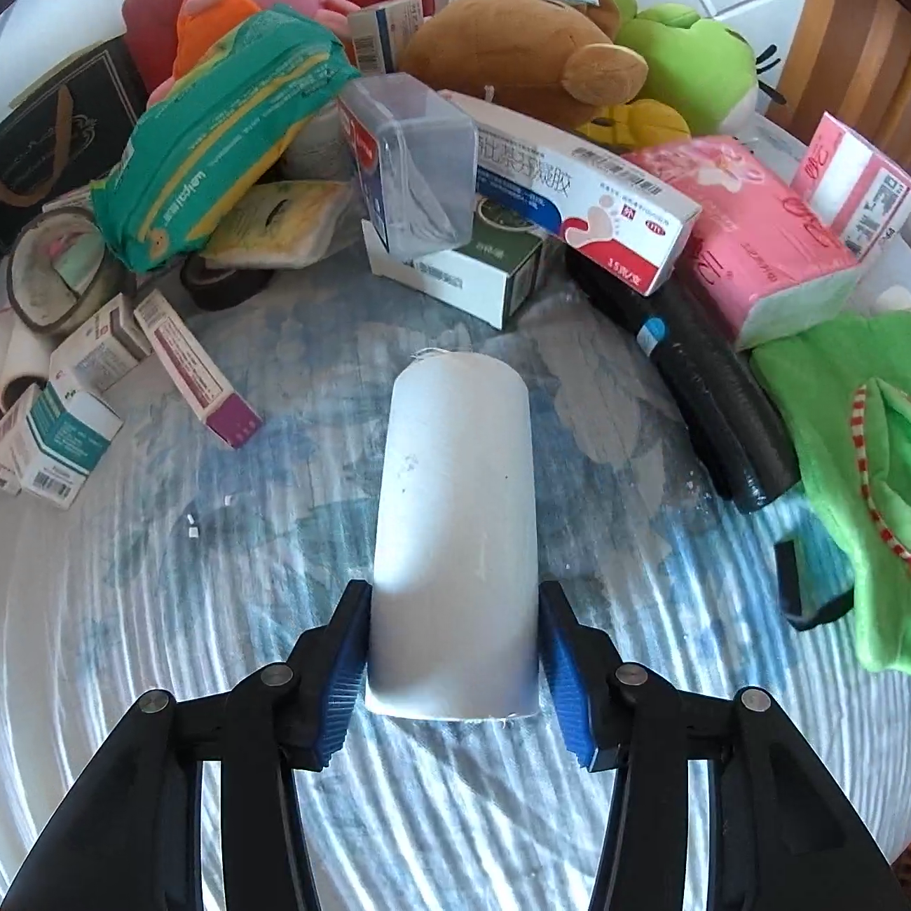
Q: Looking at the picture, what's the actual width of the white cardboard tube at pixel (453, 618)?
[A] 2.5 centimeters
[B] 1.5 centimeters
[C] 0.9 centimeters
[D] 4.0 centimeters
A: [D] 4.0 centimeters
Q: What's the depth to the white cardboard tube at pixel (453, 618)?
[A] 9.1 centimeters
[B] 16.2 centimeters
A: [A] 9.1 centimeters
